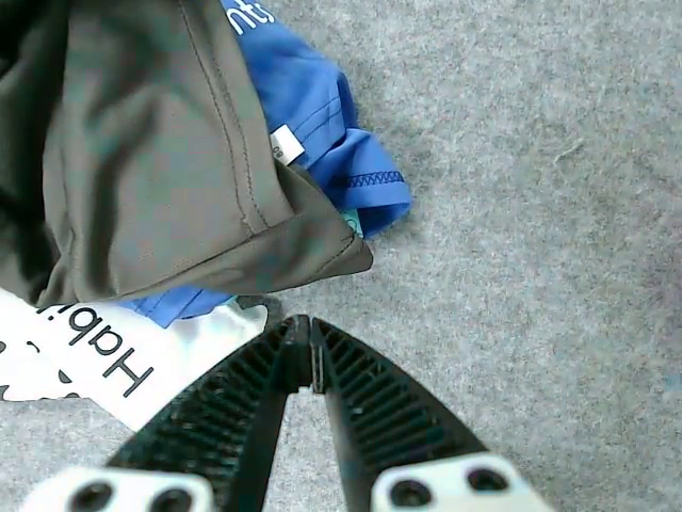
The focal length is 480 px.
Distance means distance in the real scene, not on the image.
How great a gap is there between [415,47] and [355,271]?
128 millimetres

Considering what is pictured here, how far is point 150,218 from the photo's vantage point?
0.636 ft

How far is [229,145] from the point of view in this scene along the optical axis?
0.617ft

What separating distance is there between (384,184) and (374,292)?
7.0 centimetres

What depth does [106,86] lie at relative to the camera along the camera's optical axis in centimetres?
18.5

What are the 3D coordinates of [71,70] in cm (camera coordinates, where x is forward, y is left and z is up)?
(18.4, 9.7, 6.8)

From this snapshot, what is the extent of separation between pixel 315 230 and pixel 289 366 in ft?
0.30

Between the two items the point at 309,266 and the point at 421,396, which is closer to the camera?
the point at 421,396

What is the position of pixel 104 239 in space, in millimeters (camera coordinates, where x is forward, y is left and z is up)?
(195, 89, 4)

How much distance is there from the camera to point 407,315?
0.903ft

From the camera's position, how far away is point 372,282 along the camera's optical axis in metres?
0.28

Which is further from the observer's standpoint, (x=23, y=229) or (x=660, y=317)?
(x=660, y=317)

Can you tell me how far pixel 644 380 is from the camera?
268 mm

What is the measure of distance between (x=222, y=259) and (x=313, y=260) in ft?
0.13

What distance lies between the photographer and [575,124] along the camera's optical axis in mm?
258

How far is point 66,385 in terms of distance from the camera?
25.7 centimetres

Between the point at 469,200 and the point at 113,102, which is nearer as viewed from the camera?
the point at 113,102

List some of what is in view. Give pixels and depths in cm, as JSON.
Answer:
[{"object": "white printed shirt", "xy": [116, 368], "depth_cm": 23.3}, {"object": "dark grey shirt", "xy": [139, 160], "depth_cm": 19.1}, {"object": "blue shirt", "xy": [321, 116], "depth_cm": 21.3}]
